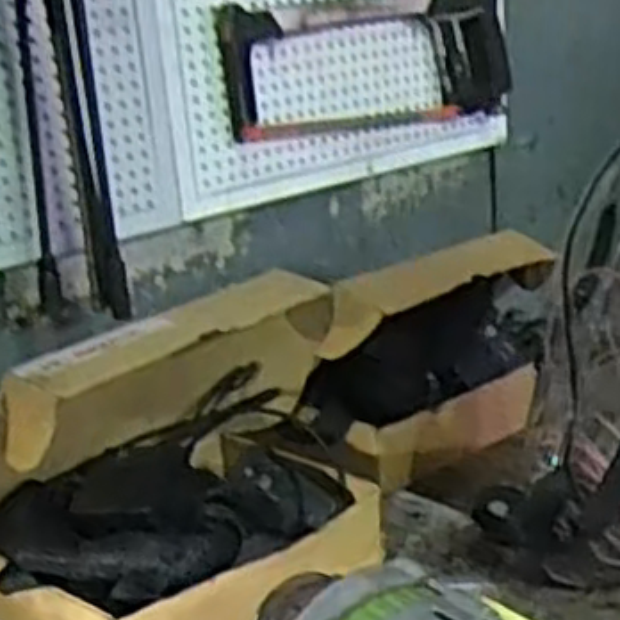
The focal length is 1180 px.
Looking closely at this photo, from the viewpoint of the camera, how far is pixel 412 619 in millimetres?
647

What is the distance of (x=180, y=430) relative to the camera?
39.71 inches

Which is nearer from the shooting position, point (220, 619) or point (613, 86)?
point (220, 619)

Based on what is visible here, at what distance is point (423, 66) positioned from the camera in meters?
1.348

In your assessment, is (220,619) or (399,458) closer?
(220,619)

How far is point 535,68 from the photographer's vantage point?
1526 millimetres

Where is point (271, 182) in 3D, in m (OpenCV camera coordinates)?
(-0.041, -0.136, 1.281)

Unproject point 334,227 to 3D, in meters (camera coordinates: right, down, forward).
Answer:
(0.028, -0.096, 1.376)

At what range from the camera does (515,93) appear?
59.44 inches

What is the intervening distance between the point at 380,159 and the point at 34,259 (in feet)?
1.532

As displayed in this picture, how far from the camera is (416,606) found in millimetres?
661

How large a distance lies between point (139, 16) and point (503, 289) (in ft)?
1.581

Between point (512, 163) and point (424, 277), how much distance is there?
0.532 metres

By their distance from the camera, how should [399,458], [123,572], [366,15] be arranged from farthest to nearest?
[366,15] → [399,458] → [123,572]

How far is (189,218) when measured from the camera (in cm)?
120.9

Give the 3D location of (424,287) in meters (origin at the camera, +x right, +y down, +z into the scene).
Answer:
(0.105, -0.020, 1.082)

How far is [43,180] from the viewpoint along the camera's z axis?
1.044 meters

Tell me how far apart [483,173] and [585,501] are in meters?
0.708

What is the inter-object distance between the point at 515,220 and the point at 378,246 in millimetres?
256

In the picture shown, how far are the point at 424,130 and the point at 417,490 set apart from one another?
46.2cm

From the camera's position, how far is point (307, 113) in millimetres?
1269

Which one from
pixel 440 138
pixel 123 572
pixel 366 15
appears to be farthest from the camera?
pixel 440 138
